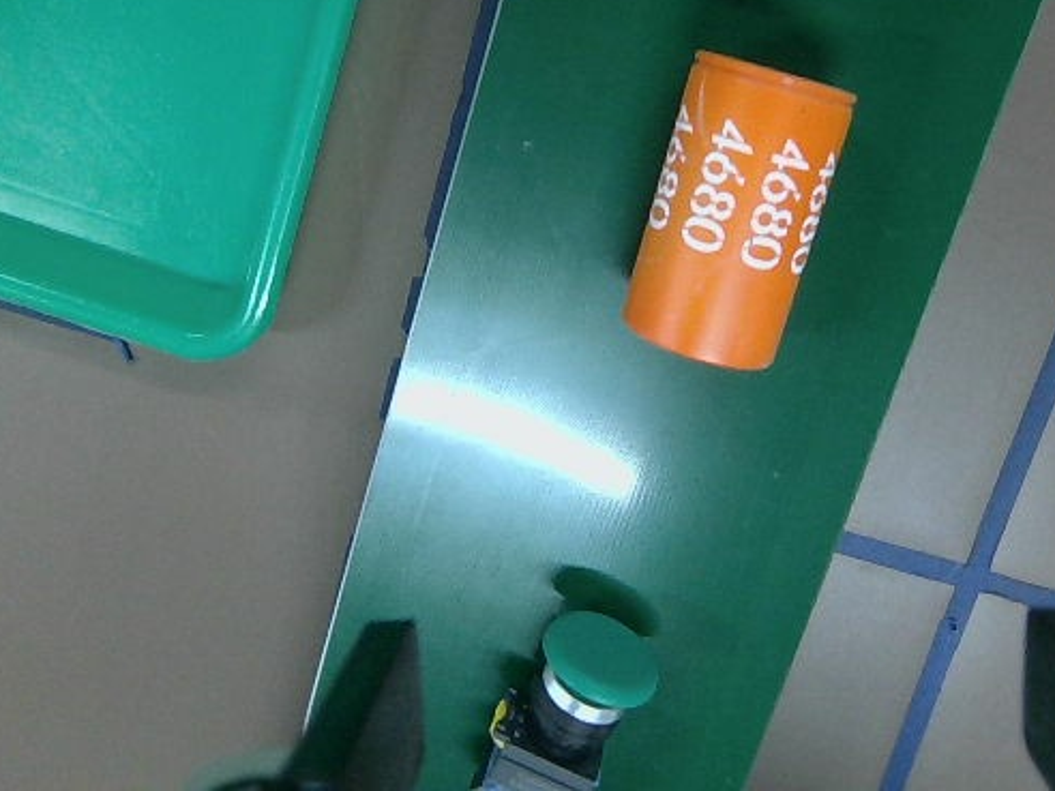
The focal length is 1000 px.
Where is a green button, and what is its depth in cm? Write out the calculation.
Position in the image: (601, 661)
Endpoints: (550, 629), (651, 693)
Apparent size = √((651 - 550)² + (693 - 629)²) = 120 px
Actual size ≈ 3.8 cm
Depth = focal length · actual size / apparent size = 1000 · 3.8 / 120 = 31.7 cm
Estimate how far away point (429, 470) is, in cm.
32.0
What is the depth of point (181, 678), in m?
0.415
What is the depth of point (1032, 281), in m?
0.375
